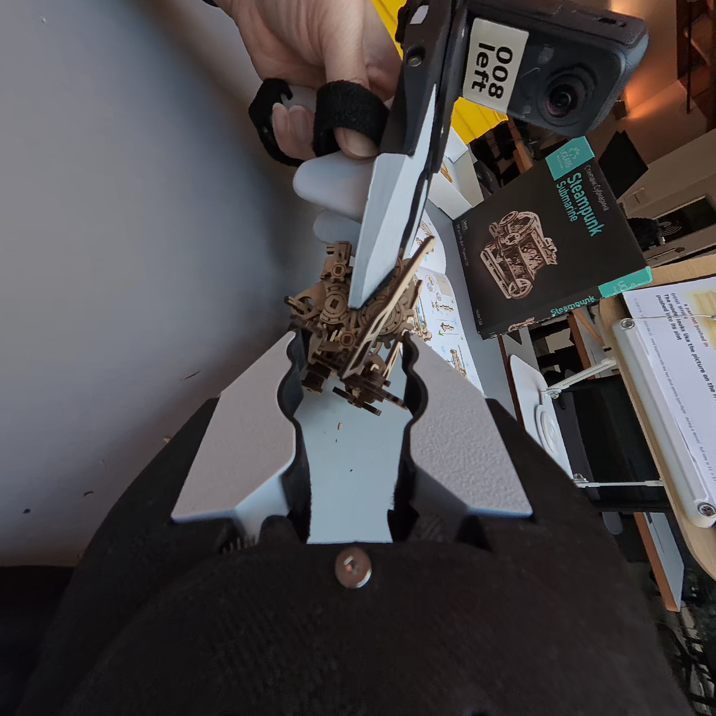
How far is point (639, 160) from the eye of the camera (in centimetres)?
147.8

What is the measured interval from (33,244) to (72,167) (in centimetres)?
4.2

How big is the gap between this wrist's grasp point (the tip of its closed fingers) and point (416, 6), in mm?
179

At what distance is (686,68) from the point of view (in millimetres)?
4321

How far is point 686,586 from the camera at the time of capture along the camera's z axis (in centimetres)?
373.2

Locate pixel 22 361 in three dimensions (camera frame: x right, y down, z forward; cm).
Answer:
(-11.2, 0.1, 10.0)

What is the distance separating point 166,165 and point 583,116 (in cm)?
22.0

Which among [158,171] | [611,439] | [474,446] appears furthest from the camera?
[611,439]

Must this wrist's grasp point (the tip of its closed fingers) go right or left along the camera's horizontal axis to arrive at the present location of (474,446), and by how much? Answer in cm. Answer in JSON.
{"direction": "right", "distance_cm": 3.1}

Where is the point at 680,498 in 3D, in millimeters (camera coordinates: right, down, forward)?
(309, 135, 289)

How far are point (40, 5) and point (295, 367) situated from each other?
0.21m

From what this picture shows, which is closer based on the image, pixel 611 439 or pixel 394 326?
pixel 394 326

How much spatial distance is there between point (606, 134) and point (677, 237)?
214.0 centimetres

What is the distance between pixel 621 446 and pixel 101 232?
4.757 ft

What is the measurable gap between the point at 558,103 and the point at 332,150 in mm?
123

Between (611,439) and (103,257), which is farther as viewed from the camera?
(611,439)

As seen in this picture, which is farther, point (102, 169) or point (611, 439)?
point (611, 439)

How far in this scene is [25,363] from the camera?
10.1 centimetres

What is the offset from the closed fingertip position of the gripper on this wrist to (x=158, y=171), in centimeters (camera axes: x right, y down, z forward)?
(-10.1, -8.3, 0.1)

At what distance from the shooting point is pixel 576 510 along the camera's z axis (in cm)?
6.2

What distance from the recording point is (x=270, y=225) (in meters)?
0.20

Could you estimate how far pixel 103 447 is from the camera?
10.8cm

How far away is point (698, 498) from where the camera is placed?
0.887 feet

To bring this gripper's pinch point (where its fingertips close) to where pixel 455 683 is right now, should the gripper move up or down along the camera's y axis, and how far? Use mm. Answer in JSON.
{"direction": "down", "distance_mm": 55}

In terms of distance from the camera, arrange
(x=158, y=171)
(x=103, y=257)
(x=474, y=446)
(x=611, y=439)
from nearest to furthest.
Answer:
(x=474, y=446), (x=103, y=257), (x=158, y=171), (x=611, y=439)

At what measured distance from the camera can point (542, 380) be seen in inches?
21.09

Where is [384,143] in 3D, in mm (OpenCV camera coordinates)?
(11, -89, 125)
